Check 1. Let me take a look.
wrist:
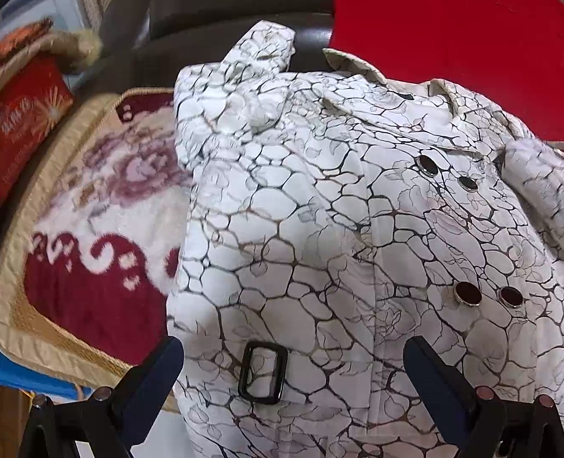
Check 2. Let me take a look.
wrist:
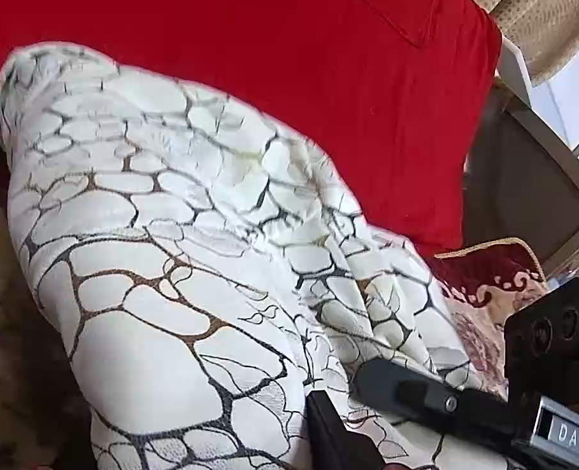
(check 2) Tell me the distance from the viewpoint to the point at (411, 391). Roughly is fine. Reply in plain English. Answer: The scene depth at the point at (411, 391) is 143 mm.
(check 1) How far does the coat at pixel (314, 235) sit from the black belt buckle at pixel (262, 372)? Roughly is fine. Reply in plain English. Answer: The coat at pixel (314, 235) lies at a distance from the black belt buckle at pixel (262, 372) of about 107 mm.
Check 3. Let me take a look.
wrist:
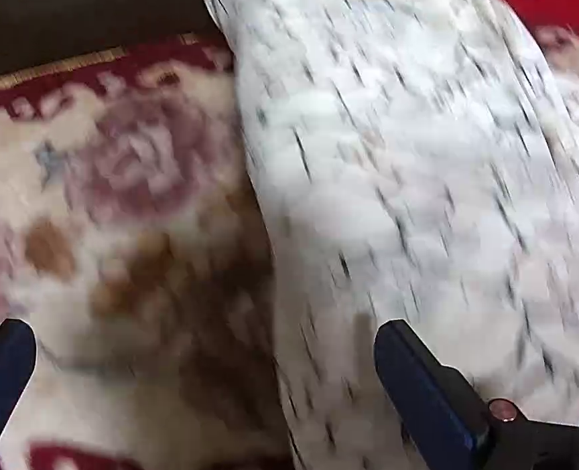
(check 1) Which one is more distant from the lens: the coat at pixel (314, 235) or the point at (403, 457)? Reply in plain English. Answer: Of the coat at pixel (314, 235) and the point at (403, 457), the camera is farther from the coat at pixel (314, 235).
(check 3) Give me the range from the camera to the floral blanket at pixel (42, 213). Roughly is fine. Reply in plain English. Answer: The floral blanket at pixel (42, 213) is at a depth of 256 mm.
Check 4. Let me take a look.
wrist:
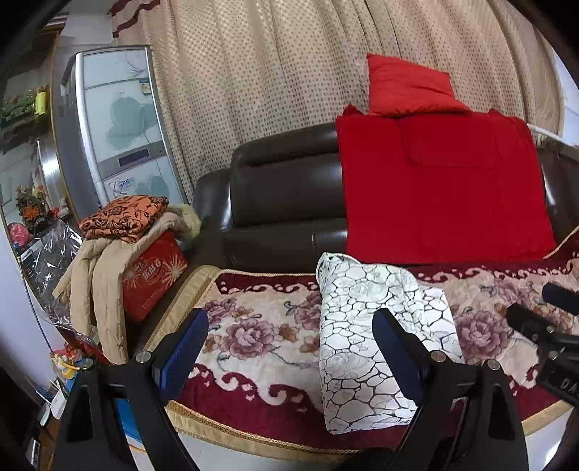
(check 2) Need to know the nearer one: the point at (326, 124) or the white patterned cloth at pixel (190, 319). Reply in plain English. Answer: Of the point at (326, 124) and the white patterned cloth at pixel (190, 319), the shallower in depth is the white patterned cloth at pixel (190, 319).
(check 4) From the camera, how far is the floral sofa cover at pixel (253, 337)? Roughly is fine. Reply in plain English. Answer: The floral sofa cover at pixel (253, 337) sits 476 mm from the camera.
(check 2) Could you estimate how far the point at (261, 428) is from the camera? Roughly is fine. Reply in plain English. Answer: From where the picture was taken, the point at (261, 428) is about 90 mm away.
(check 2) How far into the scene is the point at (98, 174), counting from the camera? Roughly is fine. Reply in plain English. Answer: From where the picture was taken, the point at (98, 174) is about 122 mm away.
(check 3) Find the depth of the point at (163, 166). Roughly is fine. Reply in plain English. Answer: From the lens, the point at (163, 166) is about 269 mm away.
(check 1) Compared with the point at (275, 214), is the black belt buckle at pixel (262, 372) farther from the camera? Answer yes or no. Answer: No.
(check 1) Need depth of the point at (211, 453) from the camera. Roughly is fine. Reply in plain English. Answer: The range from the camera to the point at (211, 453) is 139 mm.
